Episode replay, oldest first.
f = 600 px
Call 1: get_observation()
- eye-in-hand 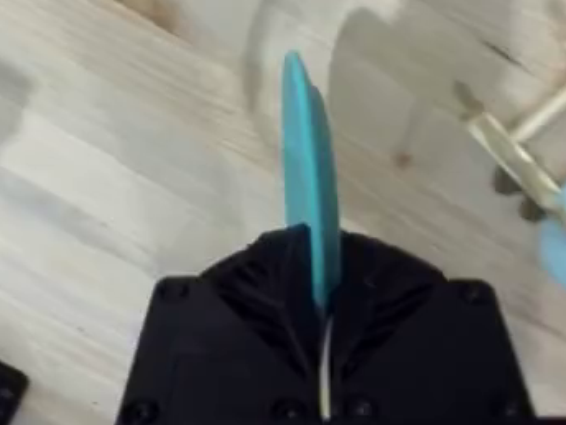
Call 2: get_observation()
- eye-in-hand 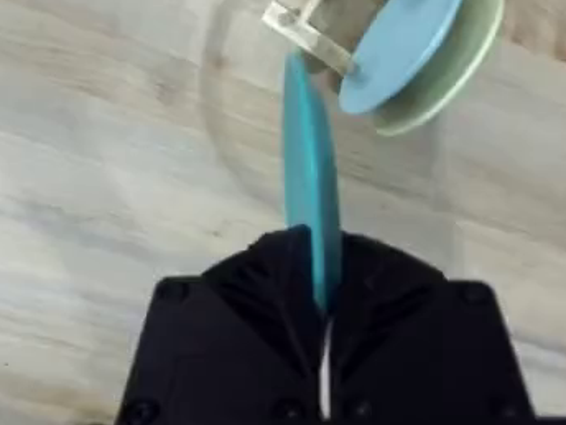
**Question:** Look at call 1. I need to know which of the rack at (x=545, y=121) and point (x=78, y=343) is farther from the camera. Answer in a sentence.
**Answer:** That's point (x=78, y=343).

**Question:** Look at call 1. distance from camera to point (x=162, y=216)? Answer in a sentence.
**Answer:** I'd say 41.1 centimetres.

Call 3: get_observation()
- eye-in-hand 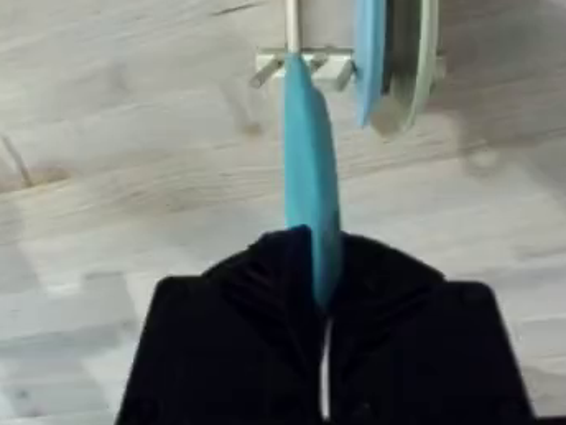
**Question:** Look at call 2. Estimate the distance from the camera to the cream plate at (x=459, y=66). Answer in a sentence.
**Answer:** Its depth is about 32.6 centimetres.

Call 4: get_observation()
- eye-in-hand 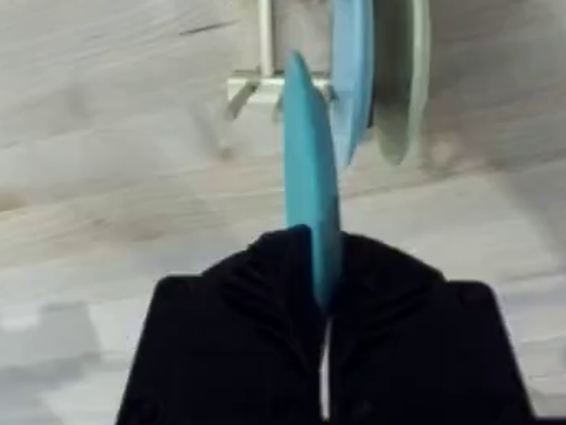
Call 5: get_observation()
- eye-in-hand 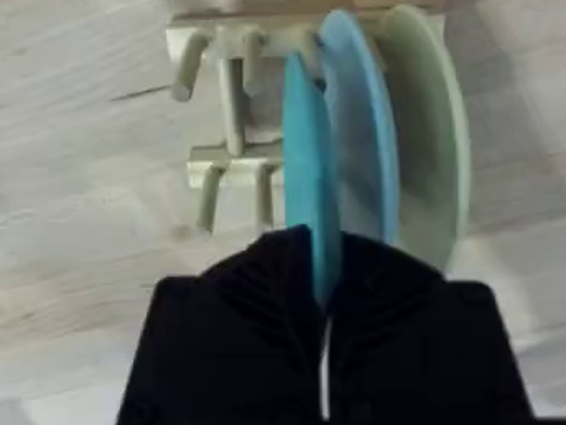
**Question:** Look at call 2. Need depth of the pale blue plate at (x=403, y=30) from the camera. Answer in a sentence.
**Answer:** That's 35.9 centimetres.

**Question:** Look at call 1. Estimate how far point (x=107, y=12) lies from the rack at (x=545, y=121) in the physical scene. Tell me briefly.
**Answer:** ~26.6 centimetres

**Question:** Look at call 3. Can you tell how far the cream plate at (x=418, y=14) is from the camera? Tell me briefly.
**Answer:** Approximately 28.1 centimetres.

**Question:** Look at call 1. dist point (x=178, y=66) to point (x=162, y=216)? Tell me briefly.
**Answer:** About 10.2 centimetres.

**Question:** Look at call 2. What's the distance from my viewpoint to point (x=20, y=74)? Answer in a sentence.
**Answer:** The camera is 43.5 centimetres from point (x=20, y=74).

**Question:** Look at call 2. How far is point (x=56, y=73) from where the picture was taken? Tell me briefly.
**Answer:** Approximately 43.5 centimetres.

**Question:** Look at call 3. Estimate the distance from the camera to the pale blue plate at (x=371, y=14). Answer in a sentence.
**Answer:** It's 28.6 centimetres away.

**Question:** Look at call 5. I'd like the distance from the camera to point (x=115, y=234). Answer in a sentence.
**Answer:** The depth is 34.6 centimetres.

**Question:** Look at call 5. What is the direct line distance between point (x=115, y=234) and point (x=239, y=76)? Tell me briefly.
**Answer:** Just about 12.1 centimetres.

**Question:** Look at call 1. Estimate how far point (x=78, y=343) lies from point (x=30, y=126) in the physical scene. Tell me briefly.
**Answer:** Estimated: 16.6 centimetres.

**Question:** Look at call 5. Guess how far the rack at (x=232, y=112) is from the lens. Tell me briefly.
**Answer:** 29.7 centimetres.

